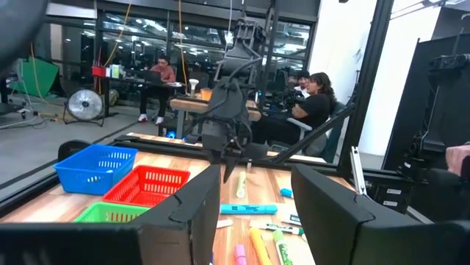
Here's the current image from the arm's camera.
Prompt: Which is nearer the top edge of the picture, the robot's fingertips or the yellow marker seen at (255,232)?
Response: the robot's fingertips

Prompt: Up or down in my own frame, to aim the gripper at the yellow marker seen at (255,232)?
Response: down

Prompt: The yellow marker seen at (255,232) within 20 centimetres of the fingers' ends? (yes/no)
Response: no

